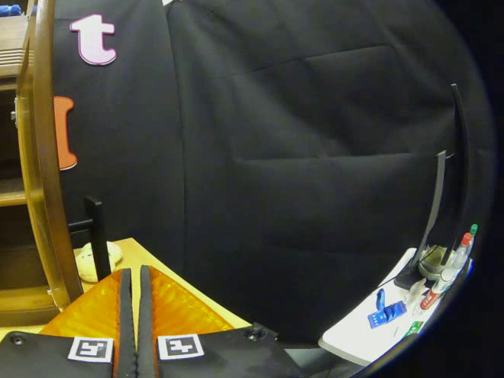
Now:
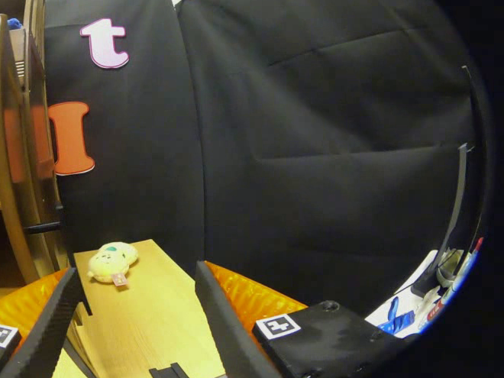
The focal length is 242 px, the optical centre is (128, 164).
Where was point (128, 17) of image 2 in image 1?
[118, 15]
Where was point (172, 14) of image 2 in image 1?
[161, 15]
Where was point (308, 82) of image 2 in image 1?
[293, 89]
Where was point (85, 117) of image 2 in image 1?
[69, 112]
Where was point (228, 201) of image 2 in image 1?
[208, 200]
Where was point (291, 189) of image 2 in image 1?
[271, 189]
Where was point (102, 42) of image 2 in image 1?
[91, 38]
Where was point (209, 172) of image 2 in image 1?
[189, 172]
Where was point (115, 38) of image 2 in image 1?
[104, 35]
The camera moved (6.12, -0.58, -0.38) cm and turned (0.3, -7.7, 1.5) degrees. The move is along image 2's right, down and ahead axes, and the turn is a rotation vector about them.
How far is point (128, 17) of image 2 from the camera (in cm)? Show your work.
Same point in image 1: (118, 15)
Lens distortion: too large to triangulate
Depth ≈ 98.9 cm
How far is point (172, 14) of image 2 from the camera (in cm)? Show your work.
Same point in image 1: (161, 15)
Lens distortion: too large to triangulate
Depth ≈ 102.6 cm
